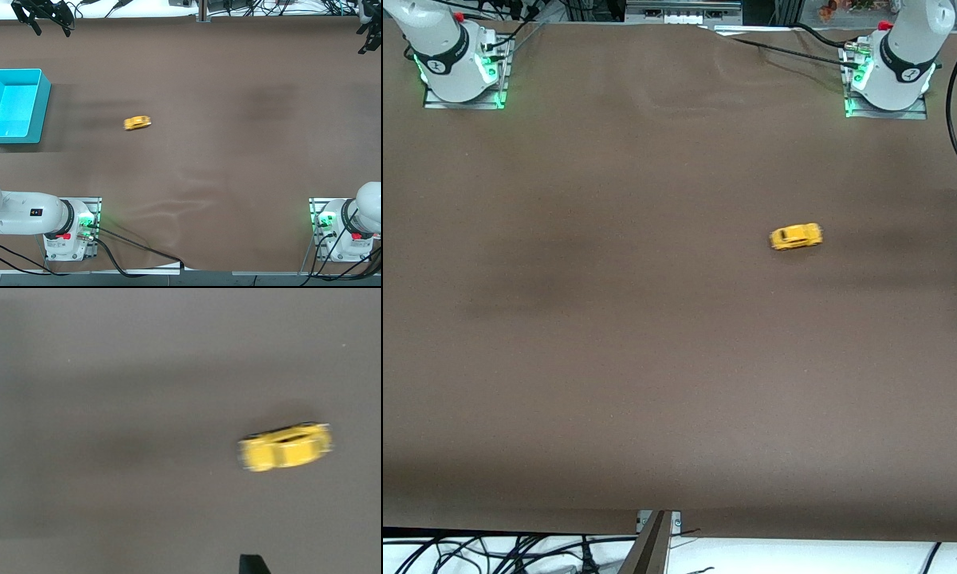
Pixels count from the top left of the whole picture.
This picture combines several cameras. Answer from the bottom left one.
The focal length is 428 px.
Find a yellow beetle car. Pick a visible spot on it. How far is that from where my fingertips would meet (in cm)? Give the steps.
Where the fingertips would meet: at (115, 561), depth ≈ 16.4 cm
Yellow beetle car: at (286, 447), depth ≈ 52.7 cm
Ahead = object depth - fingertip depth = 52.7 - 16.4 = 36.3 cm
Right of the fingertips ≈ 18.9 cm
Down from the fingertips ≈ -0.3 cm
Total distance = √(ahead² + right² + down²) = √(36.3² + 18.9² + (-0.3)²) = 40.9 cm
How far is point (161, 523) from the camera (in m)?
0.60
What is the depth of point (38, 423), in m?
0.56
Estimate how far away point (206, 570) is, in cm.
62.5
